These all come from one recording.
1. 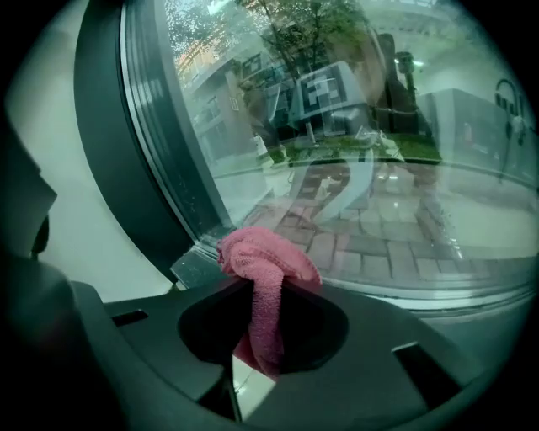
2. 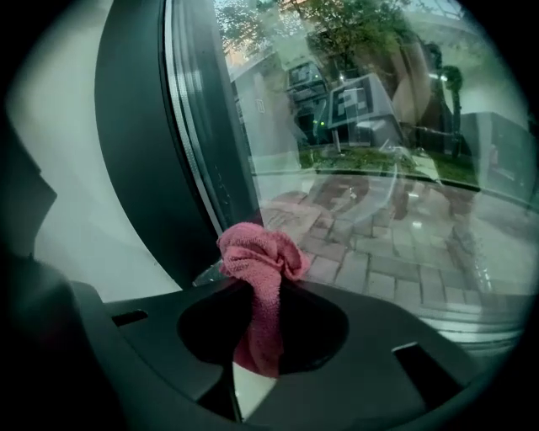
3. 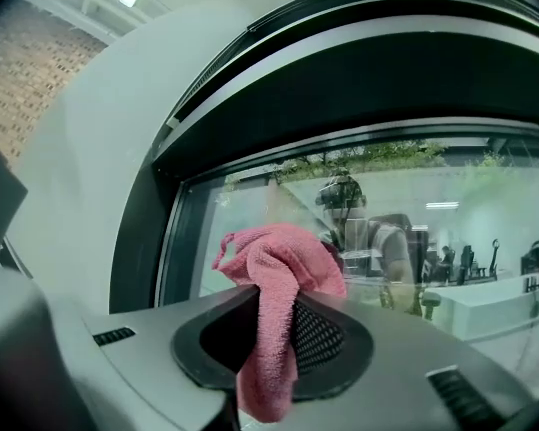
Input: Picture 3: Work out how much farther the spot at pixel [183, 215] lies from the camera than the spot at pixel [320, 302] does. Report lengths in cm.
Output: 26.4
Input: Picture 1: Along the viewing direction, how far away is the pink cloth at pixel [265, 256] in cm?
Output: 7.6
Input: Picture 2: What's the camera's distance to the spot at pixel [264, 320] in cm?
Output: 6.9
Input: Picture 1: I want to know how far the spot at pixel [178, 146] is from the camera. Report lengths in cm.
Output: 21.2
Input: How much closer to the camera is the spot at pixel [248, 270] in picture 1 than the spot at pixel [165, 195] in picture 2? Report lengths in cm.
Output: 6.0
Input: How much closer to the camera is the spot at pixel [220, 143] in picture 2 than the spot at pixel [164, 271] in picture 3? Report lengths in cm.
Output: 10.2
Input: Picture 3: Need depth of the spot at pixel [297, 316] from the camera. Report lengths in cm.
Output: 7.1
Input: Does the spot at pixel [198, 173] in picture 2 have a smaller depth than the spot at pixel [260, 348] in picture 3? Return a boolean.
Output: false
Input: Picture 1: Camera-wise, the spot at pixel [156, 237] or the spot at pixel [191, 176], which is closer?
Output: spot at pixel [156, 237]
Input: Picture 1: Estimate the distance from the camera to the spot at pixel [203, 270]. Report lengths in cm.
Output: 19.5
